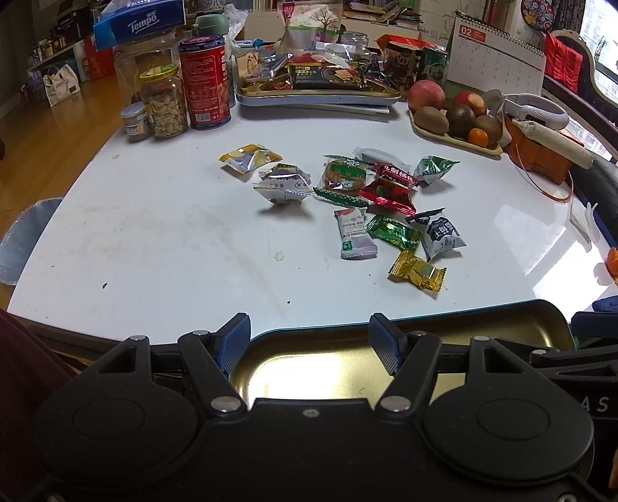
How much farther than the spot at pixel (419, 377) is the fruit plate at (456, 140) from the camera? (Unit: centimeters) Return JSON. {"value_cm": 36.7}
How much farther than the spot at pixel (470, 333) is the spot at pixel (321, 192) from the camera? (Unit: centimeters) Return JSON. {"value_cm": 10.2}
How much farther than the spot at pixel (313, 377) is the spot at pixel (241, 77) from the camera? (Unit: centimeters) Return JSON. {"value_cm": 22.2}
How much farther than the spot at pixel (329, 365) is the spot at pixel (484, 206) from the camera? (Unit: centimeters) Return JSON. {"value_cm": 14.1}
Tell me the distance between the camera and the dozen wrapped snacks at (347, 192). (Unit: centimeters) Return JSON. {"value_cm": 32.2}
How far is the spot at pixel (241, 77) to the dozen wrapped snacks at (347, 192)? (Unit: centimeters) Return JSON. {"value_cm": 30.6}
